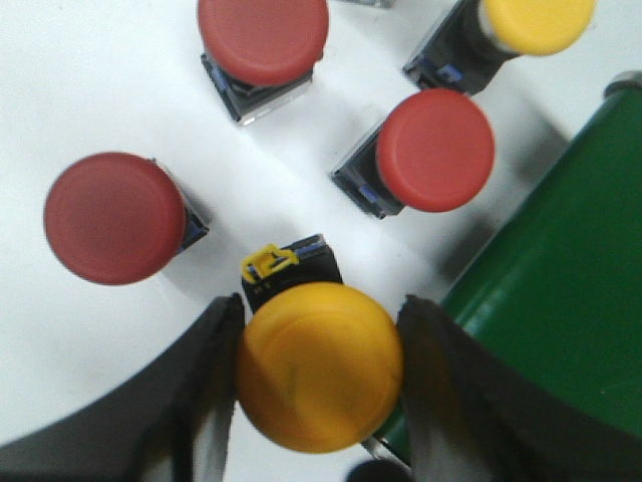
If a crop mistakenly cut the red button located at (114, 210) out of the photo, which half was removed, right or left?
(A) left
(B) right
A
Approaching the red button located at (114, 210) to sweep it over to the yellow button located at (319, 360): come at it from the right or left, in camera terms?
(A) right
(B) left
B
